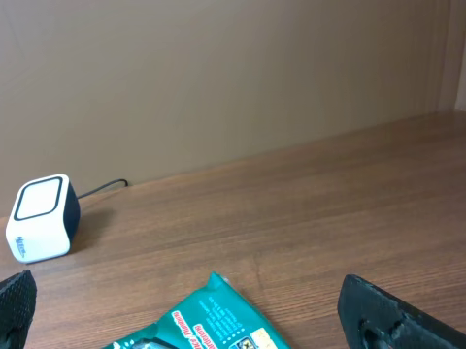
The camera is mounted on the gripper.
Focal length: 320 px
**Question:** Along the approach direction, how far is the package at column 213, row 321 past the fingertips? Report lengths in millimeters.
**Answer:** 120 mm or so.

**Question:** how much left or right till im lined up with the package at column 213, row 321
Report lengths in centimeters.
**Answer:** Approximately 2.1 cm to the right.

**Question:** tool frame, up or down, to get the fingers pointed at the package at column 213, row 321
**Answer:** Move the gripper down.

